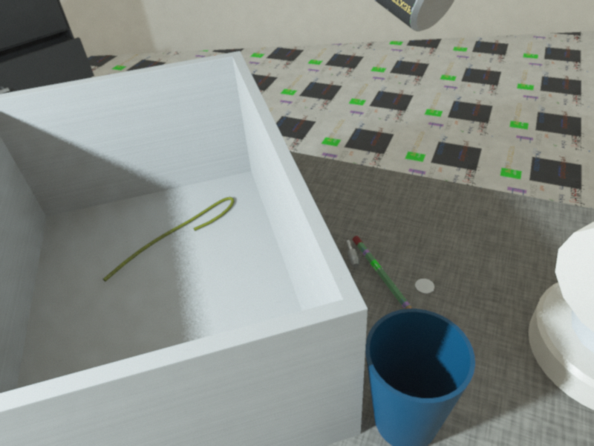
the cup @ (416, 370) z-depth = 39.0 cm
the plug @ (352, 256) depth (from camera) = 52.3 cm
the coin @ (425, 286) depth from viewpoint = 49.5 cm
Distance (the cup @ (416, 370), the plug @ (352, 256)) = 16.2 cm
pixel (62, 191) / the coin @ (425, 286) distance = 46.2 cm
